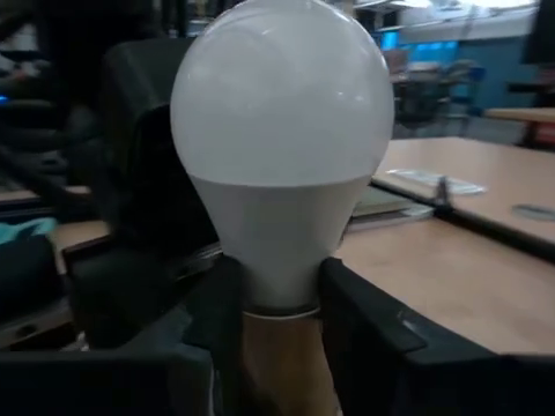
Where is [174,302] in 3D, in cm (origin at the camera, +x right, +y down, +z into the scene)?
(-3.8, 3.5, 13.7)

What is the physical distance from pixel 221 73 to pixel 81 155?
0.139 meters

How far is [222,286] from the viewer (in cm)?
8.6

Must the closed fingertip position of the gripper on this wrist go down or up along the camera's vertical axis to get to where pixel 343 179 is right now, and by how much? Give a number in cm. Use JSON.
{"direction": "up", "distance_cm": 2.6}

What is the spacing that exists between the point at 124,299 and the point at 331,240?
2.90 inches

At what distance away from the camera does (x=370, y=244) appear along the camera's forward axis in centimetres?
47.5

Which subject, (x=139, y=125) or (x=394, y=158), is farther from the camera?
(x=394, y=158)

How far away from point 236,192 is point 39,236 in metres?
0.086

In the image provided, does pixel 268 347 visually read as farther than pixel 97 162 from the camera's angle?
No

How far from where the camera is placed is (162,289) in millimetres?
134

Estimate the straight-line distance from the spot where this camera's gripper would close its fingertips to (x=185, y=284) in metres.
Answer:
0.062

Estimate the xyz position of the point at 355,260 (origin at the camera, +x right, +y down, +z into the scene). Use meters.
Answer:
(0.085, 0.058, 0.430)

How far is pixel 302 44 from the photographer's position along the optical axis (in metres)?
0.082

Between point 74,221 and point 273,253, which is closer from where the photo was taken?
point 273,253

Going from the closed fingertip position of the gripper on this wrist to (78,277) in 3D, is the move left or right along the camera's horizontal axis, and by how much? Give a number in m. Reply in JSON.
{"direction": "left", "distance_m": 0.067}

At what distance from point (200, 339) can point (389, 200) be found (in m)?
0.568

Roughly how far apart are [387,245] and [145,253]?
38.3 cm

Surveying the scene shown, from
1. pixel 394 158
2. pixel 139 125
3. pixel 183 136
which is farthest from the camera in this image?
pixel 394 158

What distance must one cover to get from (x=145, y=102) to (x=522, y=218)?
0.620 metres

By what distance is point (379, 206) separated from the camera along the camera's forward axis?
57.5cm

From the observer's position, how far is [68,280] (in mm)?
123

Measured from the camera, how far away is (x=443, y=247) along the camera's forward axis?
1.573ft

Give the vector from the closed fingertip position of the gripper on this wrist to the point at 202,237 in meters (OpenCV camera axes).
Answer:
(-0.035, -0.006, 0.060)

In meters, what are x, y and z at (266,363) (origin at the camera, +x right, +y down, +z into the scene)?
(-0.003, 0.044, 0.107)

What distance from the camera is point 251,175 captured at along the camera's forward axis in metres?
0.083

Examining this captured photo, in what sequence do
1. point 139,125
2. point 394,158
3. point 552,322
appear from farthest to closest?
point 394,158
point 552,322
point 139,125

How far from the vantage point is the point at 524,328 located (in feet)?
1.076
